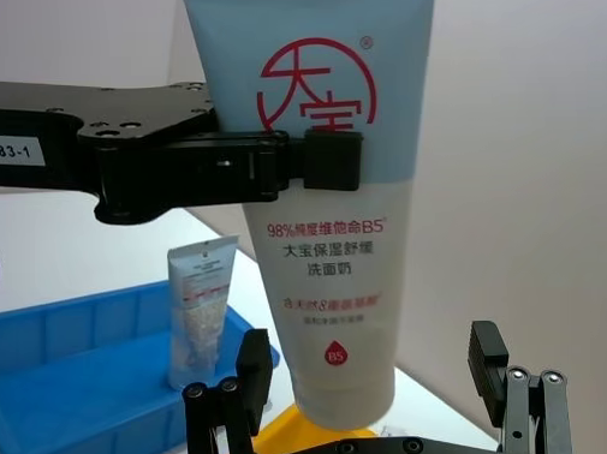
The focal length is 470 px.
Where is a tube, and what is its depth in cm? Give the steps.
Position in the image: (198, 267)
Opposite edges: (171, 312), (225, 312)
Size in pixels = 225 - 171 = 54 px
Actual size: about 5.2 cm
Distance = focal length * actual size / size in pixels = 470 * 5.2 / 54 = 45.3 cm
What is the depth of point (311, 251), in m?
0.153
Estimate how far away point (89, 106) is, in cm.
14.8
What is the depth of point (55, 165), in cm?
14.4
